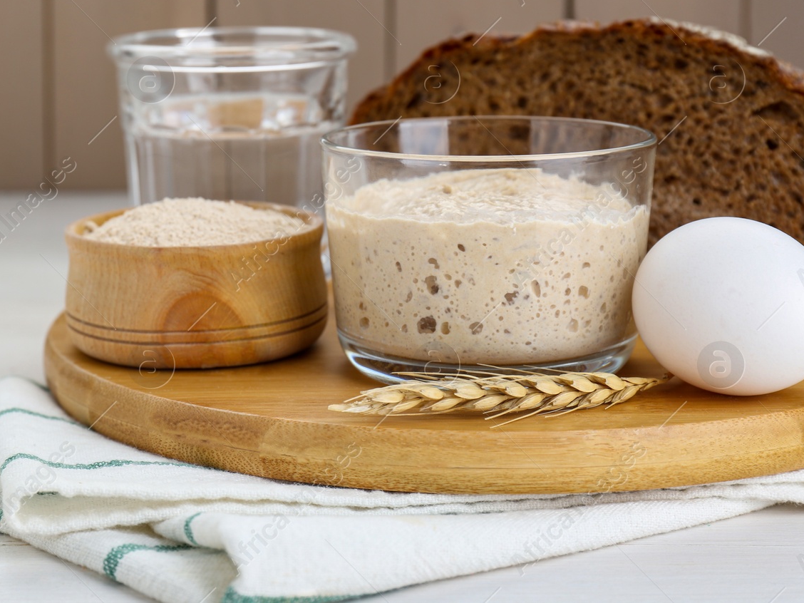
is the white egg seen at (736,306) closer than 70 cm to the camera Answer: yes
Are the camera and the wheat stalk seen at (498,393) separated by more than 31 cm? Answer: yes
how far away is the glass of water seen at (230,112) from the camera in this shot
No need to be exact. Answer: 58 cm
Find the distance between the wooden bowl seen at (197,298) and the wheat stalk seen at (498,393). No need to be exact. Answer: 9 cm
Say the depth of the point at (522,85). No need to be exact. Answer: 57 cm
